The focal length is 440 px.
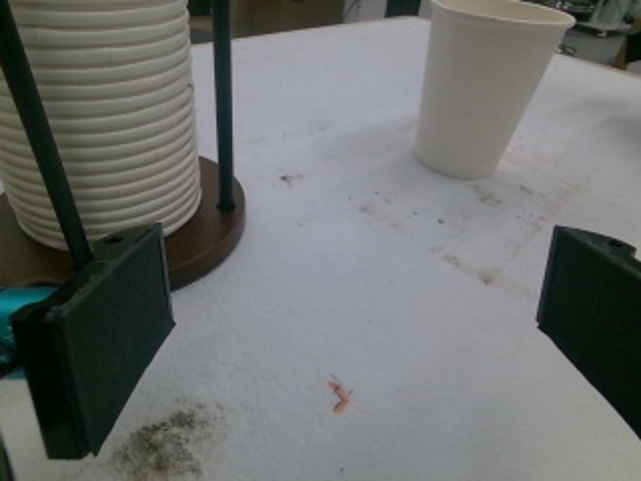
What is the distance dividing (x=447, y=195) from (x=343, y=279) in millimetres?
100

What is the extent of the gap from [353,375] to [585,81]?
0.486 meters

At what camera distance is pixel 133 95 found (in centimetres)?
14.0

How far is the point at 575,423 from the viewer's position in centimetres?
14.3

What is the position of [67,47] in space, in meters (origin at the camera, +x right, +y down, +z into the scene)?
(-0.073, -0.055, 0.123)

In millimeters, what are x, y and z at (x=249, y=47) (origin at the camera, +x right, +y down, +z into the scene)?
(-74, -200, 447)

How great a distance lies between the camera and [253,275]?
181mm

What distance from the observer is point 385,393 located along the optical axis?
0.144 meters

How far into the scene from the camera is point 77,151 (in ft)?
0.463

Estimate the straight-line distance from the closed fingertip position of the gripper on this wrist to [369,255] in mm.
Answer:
88

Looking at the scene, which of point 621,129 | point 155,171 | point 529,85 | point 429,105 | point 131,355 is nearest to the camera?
point 131,355

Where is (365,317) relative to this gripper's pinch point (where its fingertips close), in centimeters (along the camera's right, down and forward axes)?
(0.9, 2.3, 5.6)

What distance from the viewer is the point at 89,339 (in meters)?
0.070

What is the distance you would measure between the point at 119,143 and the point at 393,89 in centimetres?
29.6

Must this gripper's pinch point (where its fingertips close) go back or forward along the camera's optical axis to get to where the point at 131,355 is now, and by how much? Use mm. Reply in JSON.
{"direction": "back", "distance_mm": 30}

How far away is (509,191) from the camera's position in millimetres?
263

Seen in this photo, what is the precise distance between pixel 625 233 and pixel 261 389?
0.218m

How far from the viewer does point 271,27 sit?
8.221 feet

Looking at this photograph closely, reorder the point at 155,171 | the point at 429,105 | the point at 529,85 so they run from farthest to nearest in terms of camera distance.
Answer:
the point at 429,105
the point at 529,85
the point at 155,171

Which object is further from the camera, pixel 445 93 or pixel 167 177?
pixel 445 93

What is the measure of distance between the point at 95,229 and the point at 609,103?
1.534 ft

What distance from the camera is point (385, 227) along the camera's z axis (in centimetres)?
21.9

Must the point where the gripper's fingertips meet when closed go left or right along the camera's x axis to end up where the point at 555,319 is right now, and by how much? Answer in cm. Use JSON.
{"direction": "right", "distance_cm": 4.5}

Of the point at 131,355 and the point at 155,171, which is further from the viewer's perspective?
the point at 155,171

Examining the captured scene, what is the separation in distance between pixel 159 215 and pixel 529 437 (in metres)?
0.152

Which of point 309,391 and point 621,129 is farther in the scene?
point 621,129

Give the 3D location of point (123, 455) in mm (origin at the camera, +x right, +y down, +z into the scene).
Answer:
(-55, 60, 119)
